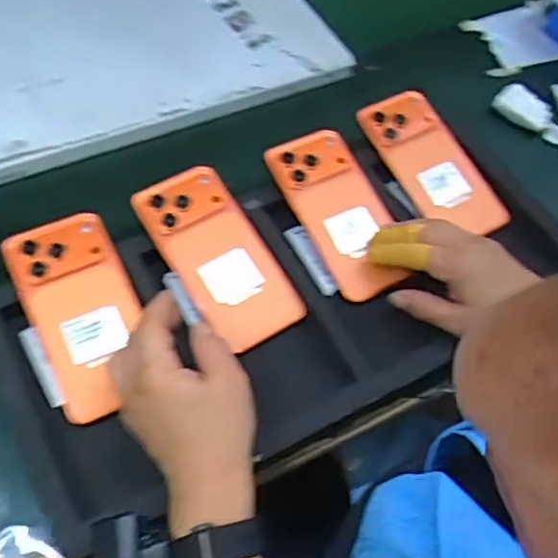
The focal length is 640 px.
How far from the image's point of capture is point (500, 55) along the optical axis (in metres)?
0.767

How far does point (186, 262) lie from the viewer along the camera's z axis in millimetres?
535

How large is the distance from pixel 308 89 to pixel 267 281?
268mm

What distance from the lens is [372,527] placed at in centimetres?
34.5

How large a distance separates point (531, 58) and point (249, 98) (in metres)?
0.352

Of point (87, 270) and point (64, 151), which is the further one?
point (64, 151)

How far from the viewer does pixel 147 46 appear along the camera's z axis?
27.95 inches

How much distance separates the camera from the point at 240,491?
0.400 meters

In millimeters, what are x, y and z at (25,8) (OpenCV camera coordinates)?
(-287, -306, 732)

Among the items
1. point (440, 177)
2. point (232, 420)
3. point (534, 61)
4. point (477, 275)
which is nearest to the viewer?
point (232, 420)

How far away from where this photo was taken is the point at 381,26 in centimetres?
155.4

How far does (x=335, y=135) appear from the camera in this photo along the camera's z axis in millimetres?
604

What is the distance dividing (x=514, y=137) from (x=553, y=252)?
0.162 meters

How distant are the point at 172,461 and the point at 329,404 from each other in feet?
0.440

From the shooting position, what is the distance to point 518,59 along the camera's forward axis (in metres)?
0.766

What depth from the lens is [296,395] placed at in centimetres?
48.5

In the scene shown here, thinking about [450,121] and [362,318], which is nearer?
[362,318]

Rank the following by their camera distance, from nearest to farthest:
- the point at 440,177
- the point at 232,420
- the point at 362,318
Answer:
the point at 232,420
the point at 362,318
the point at 440,177

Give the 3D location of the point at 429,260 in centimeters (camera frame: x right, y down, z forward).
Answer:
(11.9, -1.4, 50.6)

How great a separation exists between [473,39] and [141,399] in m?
0.606

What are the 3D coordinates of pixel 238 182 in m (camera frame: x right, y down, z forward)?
(-0.042, -0.100, 0.666)

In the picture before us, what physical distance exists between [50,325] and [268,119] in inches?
12.56

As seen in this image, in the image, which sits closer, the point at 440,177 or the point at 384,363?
the point at 384,363
